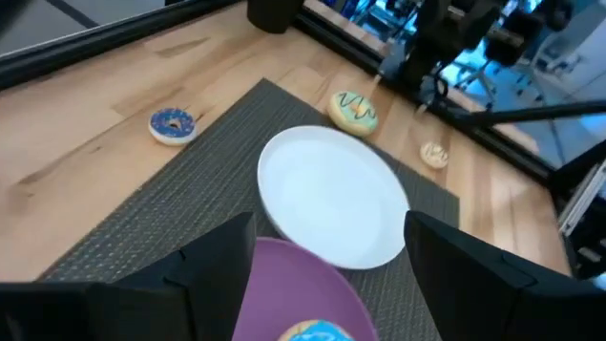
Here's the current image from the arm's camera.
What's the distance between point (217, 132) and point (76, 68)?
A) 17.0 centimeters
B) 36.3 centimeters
A
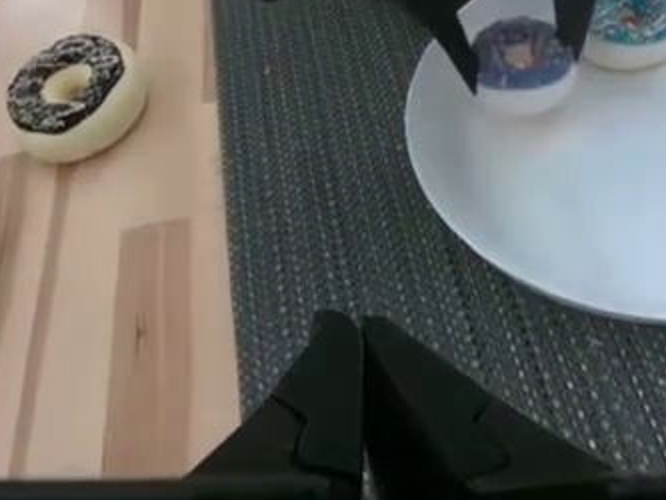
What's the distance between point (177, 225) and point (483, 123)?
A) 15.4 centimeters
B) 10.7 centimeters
A
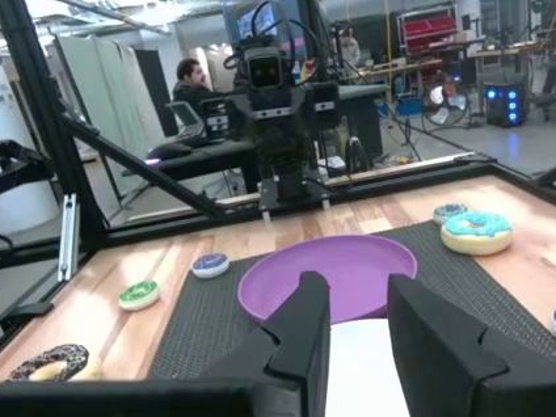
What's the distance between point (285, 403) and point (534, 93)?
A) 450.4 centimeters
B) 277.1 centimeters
A
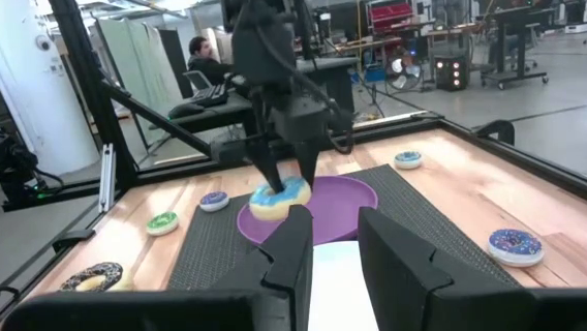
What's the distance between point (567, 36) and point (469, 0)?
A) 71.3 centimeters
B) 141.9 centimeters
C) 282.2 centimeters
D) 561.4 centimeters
B
